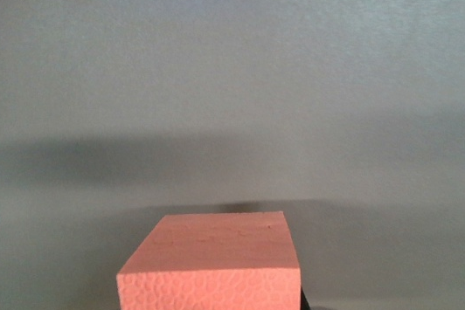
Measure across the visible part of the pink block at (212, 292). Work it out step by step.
Actual size ≈ 5.7 cm
Endpoints: (120, 295), (300, 290)
Size in pixels = √((300 − 120)² + (295 − 290)²) = 180 px
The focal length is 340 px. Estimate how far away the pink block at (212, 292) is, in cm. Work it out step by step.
Depth = focal length × actual size ÷ size in pixels = 340 × 5.7 ÷ 180 = 10.8 cm
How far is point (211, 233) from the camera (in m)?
0.14
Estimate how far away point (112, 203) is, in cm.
21.3
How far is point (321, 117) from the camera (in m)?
0.19
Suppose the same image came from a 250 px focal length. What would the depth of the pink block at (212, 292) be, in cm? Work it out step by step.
Depth = focal length × actual size ÷ size in pixels = 250 × 5.7 ÷ 180 = 7.9 cm
